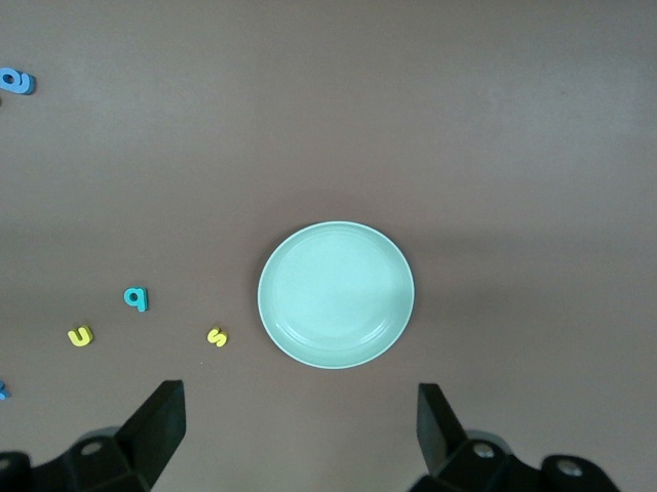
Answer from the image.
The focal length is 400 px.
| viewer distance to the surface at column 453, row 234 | 0.52 metres. |
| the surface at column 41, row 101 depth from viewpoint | 0.45 metres. |
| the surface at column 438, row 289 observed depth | 0.54 metres. |
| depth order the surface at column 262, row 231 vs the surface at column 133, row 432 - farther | The surface at column 262, row 231. |
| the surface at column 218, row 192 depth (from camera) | 0.49 metres. |
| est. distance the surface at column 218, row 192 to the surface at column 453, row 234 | 0.30 metres. |
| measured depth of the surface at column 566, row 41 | 0.48 metres. |
